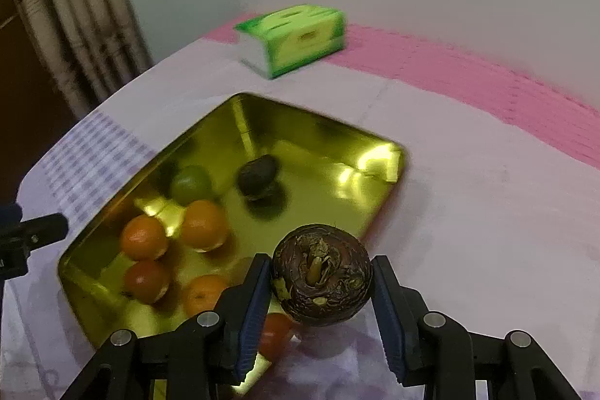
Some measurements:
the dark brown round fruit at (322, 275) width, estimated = 37 mm
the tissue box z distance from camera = 352 mm
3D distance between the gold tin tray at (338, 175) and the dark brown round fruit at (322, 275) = 162 mm
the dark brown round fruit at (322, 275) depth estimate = 103 mm
